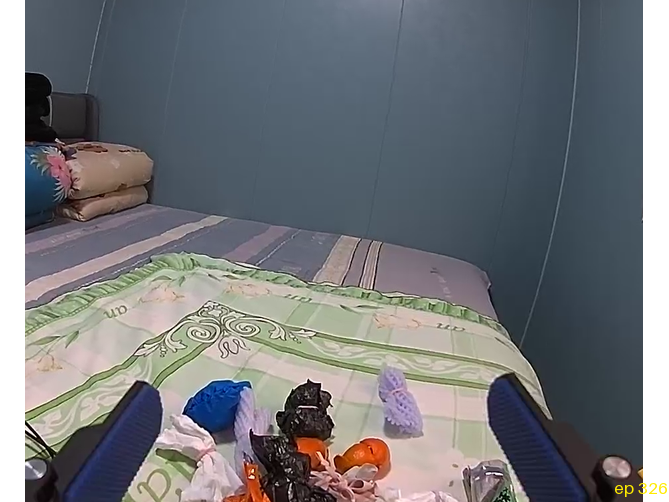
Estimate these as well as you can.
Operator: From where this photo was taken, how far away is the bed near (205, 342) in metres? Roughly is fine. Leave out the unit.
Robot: 0.7
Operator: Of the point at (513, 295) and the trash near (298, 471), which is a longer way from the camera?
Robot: point at (513, 295)
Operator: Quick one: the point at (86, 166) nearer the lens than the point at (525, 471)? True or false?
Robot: False.
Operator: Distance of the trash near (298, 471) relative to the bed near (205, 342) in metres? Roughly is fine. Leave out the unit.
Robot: 0.4
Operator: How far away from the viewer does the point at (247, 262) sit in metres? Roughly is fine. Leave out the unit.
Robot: 1.3
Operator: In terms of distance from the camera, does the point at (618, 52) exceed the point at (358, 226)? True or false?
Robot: False.
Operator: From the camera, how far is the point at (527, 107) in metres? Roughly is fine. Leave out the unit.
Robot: 1.6
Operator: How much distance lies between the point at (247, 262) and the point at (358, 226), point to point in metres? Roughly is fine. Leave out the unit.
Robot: 0.7
